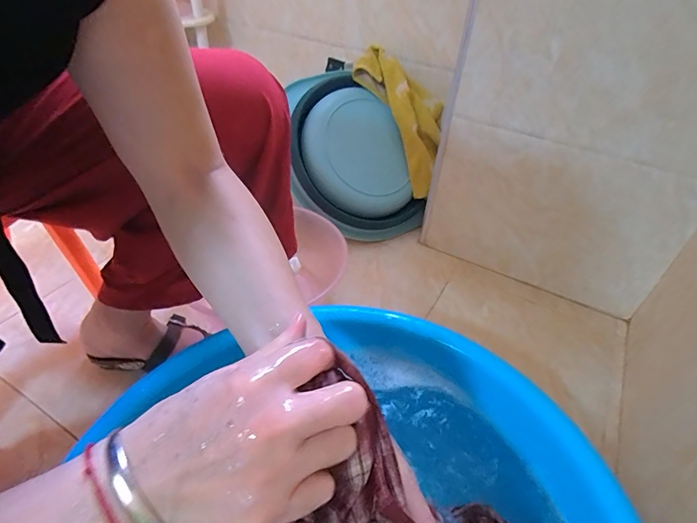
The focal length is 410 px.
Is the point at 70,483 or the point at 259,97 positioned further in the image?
the point at 259,97

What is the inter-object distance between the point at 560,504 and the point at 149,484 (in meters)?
0.383

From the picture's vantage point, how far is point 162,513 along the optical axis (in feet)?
0.657

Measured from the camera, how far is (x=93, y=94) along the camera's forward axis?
0.870ft

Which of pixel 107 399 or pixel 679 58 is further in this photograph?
pixel 107 399

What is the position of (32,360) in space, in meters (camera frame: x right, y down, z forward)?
(-0.487, 0.153, 0.641)

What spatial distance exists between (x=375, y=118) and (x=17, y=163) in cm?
62.0

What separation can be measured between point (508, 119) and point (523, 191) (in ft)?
0.416

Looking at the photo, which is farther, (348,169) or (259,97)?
(348,169)

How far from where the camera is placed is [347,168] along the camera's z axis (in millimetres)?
824

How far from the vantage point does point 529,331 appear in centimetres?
72.3

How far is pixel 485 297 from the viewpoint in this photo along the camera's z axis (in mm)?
779

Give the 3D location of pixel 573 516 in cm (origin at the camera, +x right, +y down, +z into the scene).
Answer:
(20.8, 23.6, 38.5)

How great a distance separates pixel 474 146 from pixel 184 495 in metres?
0.679

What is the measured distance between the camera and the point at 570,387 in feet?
2.107

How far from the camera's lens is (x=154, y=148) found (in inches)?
11.44

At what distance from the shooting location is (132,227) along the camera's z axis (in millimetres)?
471

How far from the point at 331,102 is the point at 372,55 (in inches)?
5.59

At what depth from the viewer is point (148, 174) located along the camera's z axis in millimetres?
313

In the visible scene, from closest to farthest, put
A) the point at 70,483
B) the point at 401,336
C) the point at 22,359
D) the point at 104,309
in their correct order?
the point at 70,483 < the point at 401,336 < the point at 104,309 < the point at 22,359

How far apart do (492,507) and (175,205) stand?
39.8cm

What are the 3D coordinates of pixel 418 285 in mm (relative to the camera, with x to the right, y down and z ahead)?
(136, 46, 802)

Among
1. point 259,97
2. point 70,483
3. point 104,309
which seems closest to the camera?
point 70,483
